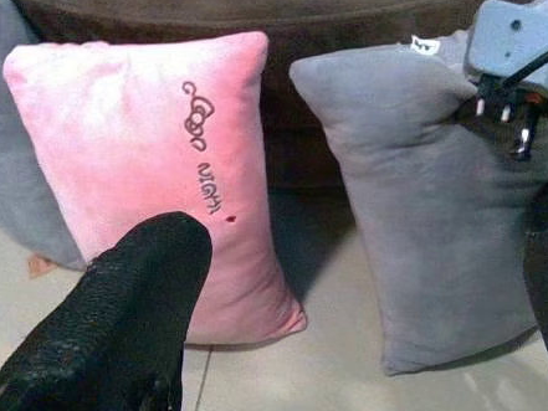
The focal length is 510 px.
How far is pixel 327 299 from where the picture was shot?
0.680m

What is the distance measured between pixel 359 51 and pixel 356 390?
41.0 centimetres

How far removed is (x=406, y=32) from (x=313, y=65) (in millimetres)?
108

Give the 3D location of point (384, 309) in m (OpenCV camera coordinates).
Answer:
(0.127, 0.120, 0.571)

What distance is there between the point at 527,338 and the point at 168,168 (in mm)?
480

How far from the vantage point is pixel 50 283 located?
2.515 ft

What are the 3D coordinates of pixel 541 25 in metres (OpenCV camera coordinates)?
(0.163, -0.110, 0.293)

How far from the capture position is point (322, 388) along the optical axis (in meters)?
0.624

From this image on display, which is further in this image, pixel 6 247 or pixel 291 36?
pixel 6 247

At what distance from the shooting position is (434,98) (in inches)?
15.29

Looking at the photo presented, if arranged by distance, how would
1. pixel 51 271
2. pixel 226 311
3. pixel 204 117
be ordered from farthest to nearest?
pixel 51 271
pixel 226 311
pixel 204 117

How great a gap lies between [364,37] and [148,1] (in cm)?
20.1

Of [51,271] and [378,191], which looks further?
[51,271]

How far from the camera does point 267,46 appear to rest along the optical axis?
1.535 ft

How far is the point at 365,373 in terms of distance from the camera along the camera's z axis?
2.042 ft

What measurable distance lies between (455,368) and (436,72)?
389 millimetres

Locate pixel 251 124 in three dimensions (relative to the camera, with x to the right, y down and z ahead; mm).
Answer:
(-19, -75, 476)

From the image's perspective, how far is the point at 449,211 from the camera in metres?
0.443

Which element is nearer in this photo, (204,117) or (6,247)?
(204,117)

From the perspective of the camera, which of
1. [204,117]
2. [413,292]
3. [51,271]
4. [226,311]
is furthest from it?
[51,271]

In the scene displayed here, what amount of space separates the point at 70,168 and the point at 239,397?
341 millimetres

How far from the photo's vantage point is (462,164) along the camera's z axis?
1.355 ft

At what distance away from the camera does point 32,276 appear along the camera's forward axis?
30.70 inches
